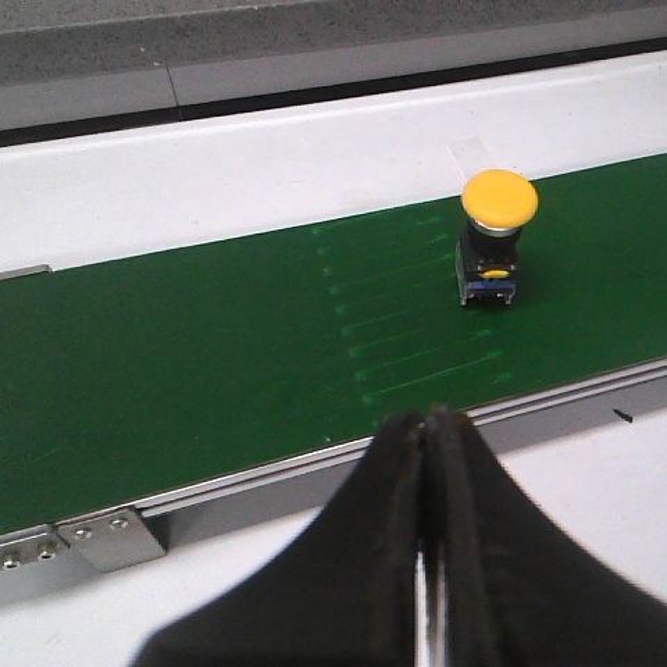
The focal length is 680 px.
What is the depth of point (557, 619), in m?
0.06
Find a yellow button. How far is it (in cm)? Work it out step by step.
Location: (498, 198)
Endpoints: (462, 199), (537, 199)
Apparent size = 537 − 462 = 75 px
Actual size ≈ 3.7 cm
Distance = focal length × actual size ÷ apparent size = 680 × 3.7 ÷ 75 = 33.5 cm
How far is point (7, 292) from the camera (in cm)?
37.7
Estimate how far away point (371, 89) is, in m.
0.61
